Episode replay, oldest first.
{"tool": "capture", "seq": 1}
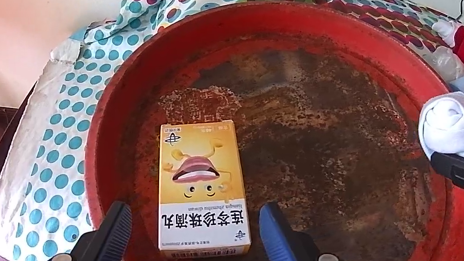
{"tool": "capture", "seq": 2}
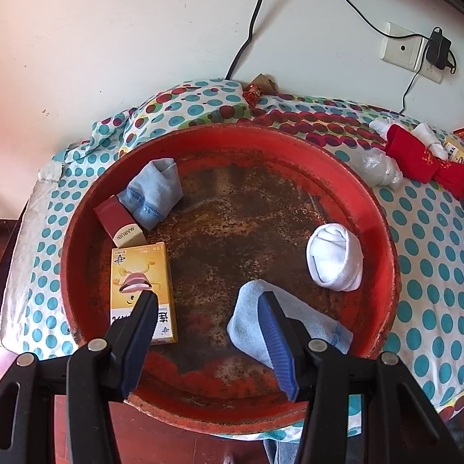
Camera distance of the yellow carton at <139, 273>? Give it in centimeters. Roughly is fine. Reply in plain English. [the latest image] 20 centimetres or so.
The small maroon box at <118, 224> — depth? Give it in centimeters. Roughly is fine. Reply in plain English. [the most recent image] 24 centimetres, roughly.
